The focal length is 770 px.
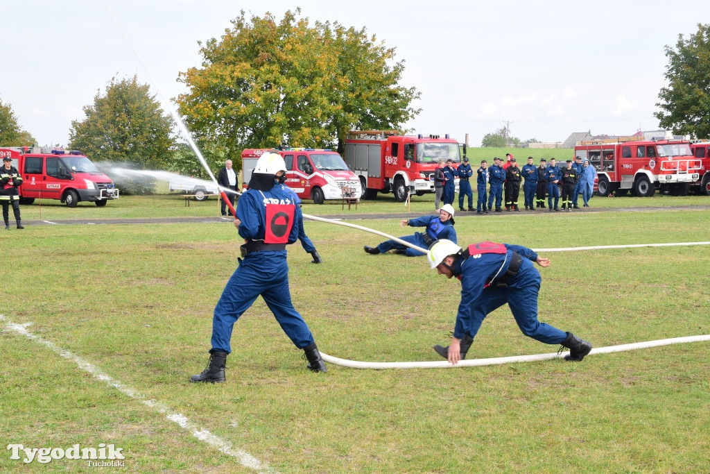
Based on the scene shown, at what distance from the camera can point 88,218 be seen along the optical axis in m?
23.0

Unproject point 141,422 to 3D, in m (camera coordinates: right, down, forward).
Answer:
(-1.47, 1.28, 5.29)

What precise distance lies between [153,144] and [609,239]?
110 feet

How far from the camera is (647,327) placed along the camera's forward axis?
8289 mm

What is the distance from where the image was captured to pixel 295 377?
6480mm

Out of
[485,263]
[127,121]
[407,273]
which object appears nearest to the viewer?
[485,263]

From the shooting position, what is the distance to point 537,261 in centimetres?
679

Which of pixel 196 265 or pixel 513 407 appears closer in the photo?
pixel 513 407

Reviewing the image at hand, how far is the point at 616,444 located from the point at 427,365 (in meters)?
2.13

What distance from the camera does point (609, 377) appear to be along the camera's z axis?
645cm

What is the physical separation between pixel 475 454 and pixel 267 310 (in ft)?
16.2

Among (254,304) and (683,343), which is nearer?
(683,343)

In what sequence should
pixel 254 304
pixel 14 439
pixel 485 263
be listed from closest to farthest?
1. pixel 14 439
2. pixel 485 263
3. pixel 254 304

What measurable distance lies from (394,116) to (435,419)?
37.8 m

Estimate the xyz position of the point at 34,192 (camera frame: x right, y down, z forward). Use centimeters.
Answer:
(-1250, -173, 2992)

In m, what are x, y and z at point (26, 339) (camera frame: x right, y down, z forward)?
(-3.27, 1.02, 7.62)

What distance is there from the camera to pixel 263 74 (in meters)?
37.4

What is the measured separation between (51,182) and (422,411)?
2706 cm

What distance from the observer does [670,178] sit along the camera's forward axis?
3319cm

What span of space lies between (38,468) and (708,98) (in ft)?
141

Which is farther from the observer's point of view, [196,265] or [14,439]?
[196,265]

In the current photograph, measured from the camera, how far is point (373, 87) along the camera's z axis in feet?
135

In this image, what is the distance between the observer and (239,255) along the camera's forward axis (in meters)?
14.0
